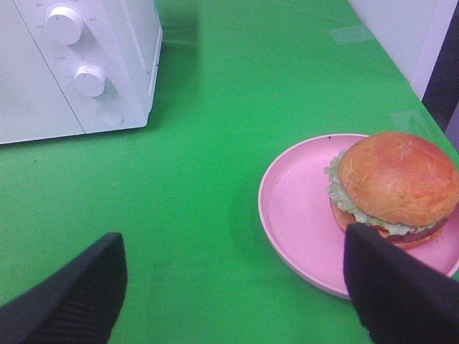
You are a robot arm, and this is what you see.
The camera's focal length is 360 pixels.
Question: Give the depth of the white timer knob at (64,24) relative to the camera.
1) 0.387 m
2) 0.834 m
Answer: 1

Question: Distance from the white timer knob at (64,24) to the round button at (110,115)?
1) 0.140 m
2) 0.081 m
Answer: 1

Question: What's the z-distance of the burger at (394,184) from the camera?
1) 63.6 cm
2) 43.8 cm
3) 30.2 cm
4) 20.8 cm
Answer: 3

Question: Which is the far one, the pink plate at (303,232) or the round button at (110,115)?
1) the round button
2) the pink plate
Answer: 1

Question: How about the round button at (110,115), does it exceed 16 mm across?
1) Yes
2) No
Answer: 1

